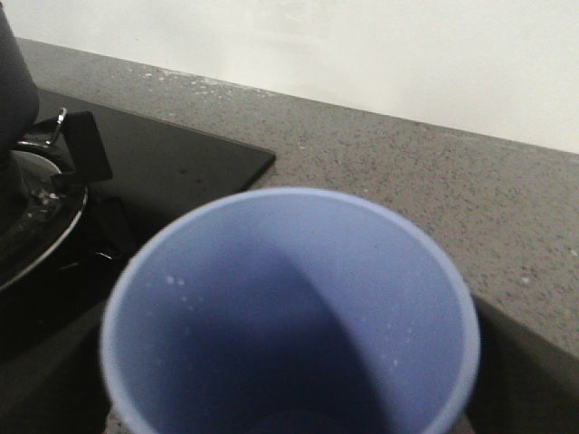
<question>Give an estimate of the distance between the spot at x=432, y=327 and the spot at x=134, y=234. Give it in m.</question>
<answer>Just about 0.209 m.</answer>
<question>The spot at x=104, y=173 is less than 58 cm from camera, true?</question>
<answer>Yes</answer>
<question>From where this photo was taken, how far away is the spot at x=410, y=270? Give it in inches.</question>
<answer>Roughly 4.4 in.</answer>
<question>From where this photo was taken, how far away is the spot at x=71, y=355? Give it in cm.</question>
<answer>I'd estimate 8.7 cm.</answer>
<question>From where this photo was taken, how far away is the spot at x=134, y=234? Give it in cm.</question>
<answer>27.0 cm.</answer>
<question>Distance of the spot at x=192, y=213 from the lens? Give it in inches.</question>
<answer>I'd estimate 4.7 in.</answer>
